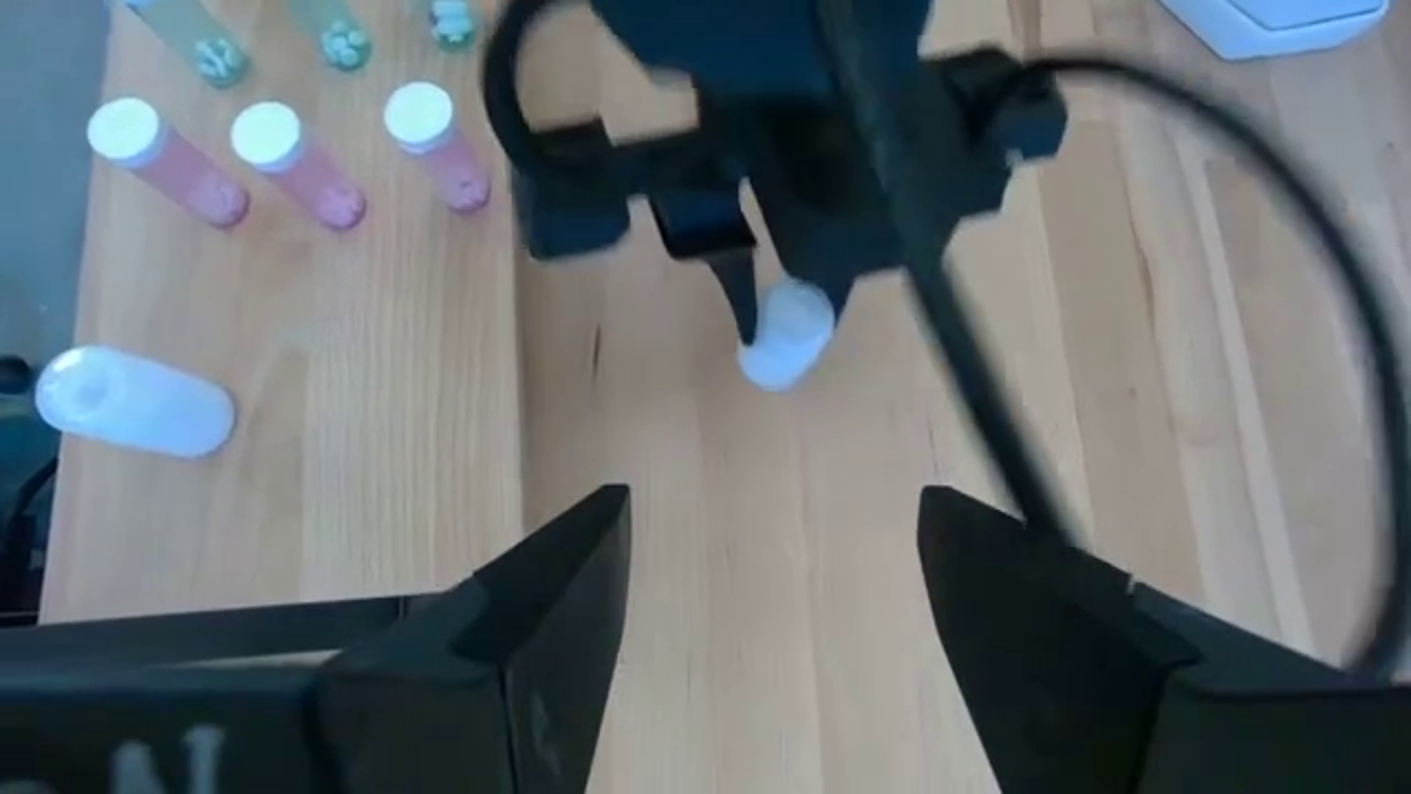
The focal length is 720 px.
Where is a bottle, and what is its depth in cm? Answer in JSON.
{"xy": [115, 398], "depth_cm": 25.0}
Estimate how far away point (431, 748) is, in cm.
4.5
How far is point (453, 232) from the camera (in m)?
0.328
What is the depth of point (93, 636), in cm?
15.7
